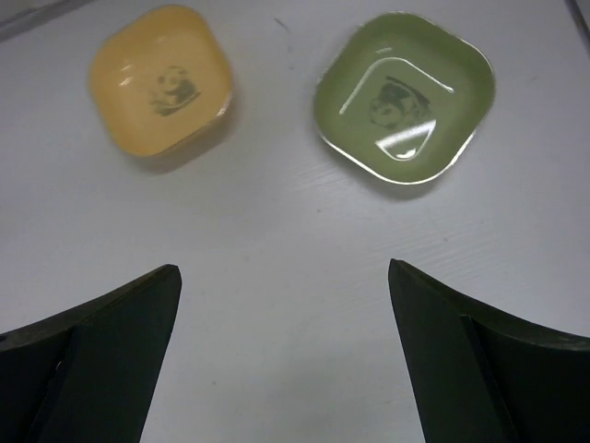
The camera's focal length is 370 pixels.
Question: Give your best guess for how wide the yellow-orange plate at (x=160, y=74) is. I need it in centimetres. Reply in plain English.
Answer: The true width of the yellow-orange plate at (x=160, y=74) is 14.2 centimetres.

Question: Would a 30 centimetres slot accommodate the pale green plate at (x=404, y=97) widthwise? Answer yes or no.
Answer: Yes

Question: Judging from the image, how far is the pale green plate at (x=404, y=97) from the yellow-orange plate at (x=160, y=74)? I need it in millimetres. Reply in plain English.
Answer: The vector from the pale green plate at (x=404, y=97) to the yellow-orange plate at (x=160, y=74) has a length of 261 millimetres.

